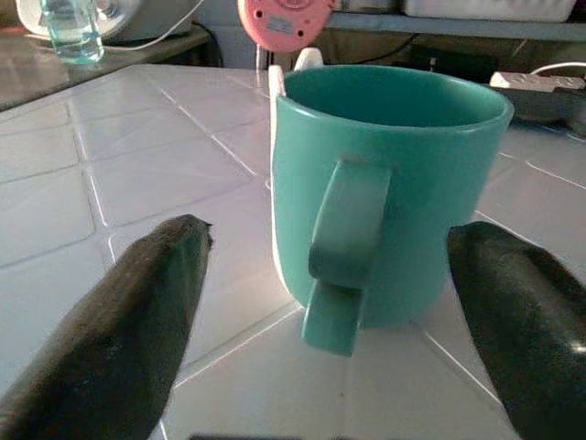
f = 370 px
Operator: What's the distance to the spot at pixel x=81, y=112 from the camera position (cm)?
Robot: 39.3 cm
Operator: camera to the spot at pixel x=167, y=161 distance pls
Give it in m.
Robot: 0.290 m
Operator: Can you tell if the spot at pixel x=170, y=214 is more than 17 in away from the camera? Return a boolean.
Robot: false
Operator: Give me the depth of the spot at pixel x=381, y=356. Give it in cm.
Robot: 14.5 cm
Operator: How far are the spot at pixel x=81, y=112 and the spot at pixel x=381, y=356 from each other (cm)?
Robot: 39.5 cm
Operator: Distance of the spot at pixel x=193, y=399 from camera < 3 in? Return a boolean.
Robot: false
